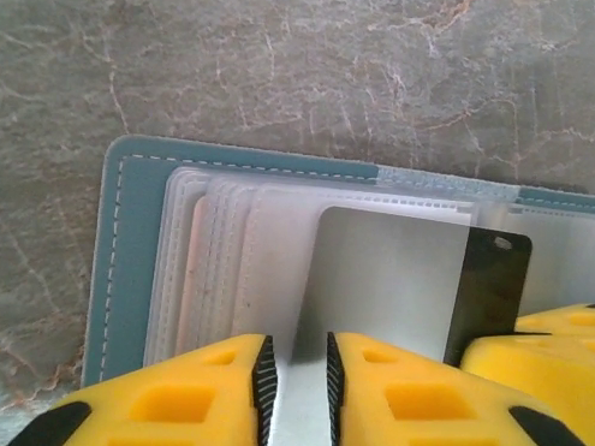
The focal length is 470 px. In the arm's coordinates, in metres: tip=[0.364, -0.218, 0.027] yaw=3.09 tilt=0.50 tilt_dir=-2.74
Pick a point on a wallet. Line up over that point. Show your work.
Wallet: at (222, 242)
Where the gripper would land: (286, 341)
Offset right in the image ≈ -0.011 m
Offset up in the image ≈ 0.023 m
Image right, in the arm's axes = (cos(yaw), sin(yaw)) = (cos(3.09), sin(3.09)) = (-0.999, 0.052)
Image up, in the arm's axes = (-sin(yaw), cos(yaw)) = (-0.052, -0.999)
Move = offset right * image right + offset up * image up = -0.011 * (-0.999, 0.052) + 0.023 * (-0.052, -0.999) = (0.010, -0.024) m
Goal = tip + move = (0.364, -0.218) + (0.010, -0.024) = (0.374, -0.242) m
Distance to move = sqrt(0.010^2 + (-0.024)^2) = 0.026 m
Lined up before the move (within 0.02 m)? 0.026 >= 0.02, so no
